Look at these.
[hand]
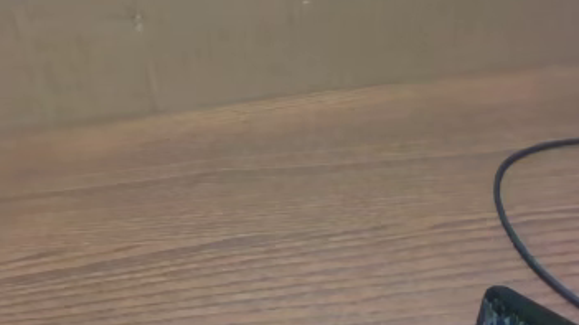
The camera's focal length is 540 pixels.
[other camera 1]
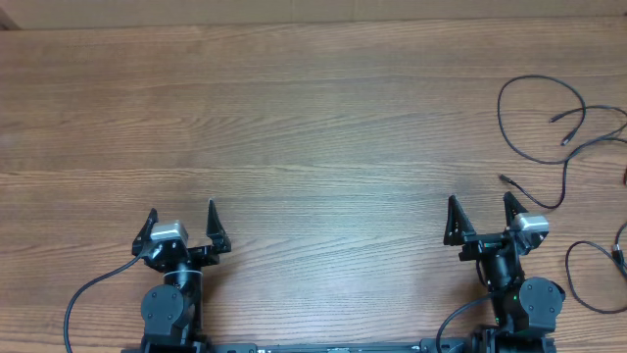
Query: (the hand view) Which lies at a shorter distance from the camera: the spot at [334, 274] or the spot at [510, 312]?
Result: The spot at [510, 312]
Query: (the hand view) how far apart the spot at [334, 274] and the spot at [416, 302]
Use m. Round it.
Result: 0.06 m
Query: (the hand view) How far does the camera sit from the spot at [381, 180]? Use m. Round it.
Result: 0.46 m
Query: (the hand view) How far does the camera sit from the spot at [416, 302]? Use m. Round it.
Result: 0.35 m
